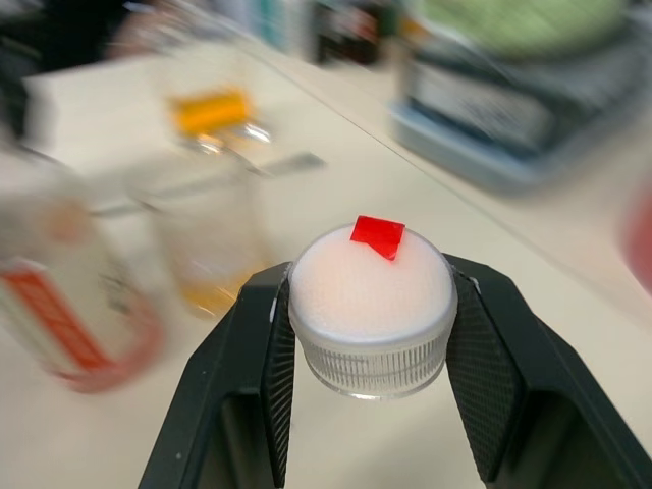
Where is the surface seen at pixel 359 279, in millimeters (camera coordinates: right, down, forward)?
(7, 7, 80)

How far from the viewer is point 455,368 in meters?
0.081

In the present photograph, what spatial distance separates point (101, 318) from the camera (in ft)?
0.668

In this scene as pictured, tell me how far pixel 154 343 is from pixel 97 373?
3.5 centimetres

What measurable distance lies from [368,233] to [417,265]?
1.3 centimetres

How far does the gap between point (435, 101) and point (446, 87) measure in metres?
0.019

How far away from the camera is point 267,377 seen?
0.202ft

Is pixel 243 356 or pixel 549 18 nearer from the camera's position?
pixel 243 356

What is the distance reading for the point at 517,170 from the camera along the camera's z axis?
13.40 inches

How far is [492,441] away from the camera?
0.065 meters

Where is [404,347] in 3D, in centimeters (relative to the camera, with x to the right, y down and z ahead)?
(1.4, 1.9, 7.2)

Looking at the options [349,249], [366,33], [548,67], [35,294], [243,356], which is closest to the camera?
[243,356]

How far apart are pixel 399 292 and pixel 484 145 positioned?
317mm

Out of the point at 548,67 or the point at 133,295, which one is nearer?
the point at 133,295

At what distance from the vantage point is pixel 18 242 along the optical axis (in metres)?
0.165

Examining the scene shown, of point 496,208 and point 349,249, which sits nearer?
point 349,249

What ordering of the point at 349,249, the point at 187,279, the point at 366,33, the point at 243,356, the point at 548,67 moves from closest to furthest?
1. the point at 243,356
2. the point at 349,249
3. the point at 187,279
4. the point at 548,67
5. the point at 366,33

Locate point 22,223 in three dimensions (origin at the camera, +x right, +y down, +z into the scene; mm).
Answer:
(-125, -8, 164)

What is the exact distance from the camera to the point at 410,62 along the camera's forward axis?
0.383 meters

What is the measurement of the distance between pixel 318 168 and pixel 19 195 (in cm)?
25.7

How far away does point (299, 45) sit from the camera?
1.939 ft

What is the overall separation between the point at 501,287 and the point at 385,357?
2.5 cm

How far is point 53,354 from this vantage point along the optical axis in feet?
0.654
